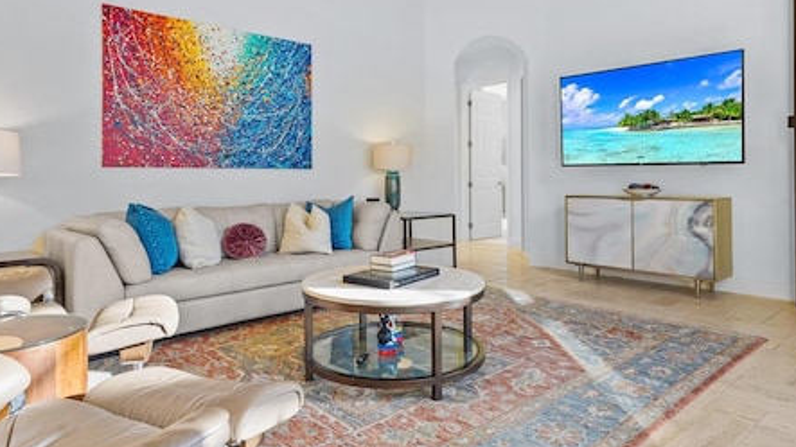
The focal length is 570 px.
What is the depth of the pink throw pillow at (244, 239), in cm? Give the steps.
Opposite edges: (221, 241), (267, 241)
Physical size ~ 32.2 cm
Size in the image = 267 - 221 = 46 px
Distance = focal length * physical size / size in the image = 570 * 32.2 / 46 = 399.0 cm
